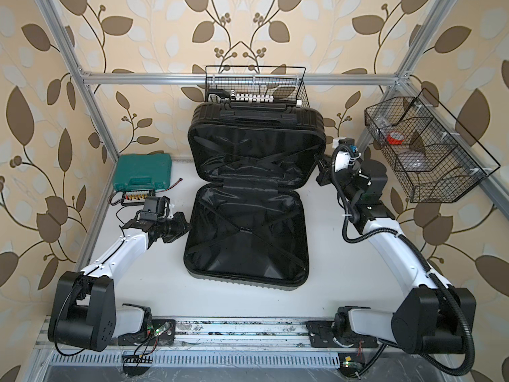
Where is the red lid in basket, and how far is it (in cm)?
(396, 138), 82.7 cm
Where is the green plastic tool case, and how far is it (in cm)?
(133, 172), 113.3 cm
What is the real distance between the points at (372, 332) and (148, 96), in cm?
105.2
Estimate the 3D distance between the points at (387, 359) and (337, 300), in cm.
18.6
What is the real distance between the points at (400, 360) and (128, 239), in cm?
83.5
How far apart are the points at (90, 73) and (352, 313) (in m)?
1.16
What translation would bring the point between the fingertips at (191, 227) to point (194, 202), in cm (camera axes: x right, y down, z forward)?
0.5, -8.3, 6.8
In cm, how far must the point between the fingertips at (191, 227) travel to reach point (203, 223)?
12.1
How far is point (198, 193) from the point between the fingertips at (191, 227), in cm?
16.1
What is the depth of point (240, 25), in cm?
81.5
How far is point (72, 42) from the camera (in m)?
0.87
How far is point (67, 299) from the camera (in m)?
0.41
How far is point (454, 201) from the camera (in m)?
0.69
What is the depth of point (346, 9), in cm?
78.4
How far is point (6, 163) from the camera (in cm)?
64.9
